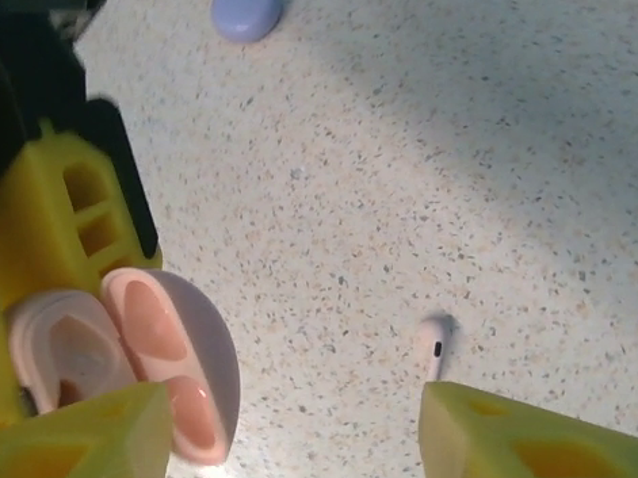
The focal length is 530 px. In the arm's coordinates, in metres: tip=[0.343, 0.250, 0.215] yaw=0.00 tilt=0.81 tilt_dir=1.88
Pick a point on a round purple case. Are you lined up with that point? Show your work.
Round purple case: pixel (247, 7)
Where the gripper would land if lowered straight down: (412, 387)
Offset right in the picture ≈ -0.086 m
Offset up in the picture ≈ 0.240 m
Picture right, in the arm's axes = (cos(yaw), sin(yaw)) = (cos(0.00), sin(0.00)) = (1.000, 0.000)
Picture up, in the arm's axes = (-sin(yaw), cos(yaw)) = (0.000, 1.000)
Move = offset right × picture right + offset up × picture up = -0.086 × (1.000, 0.000) + 0.240 × (0.000, 1.000) = (-0.086, 0.240) m
Goal = tip + move = (0.343, 0.250) + (-0.086, 0.240) = (0.257, 0.490) m
Distance to move = √((-0.086)² + 0.240²) = 0.255 m
Lined up (within 0.02 m)? 0.255 ≥ 0.02, so no
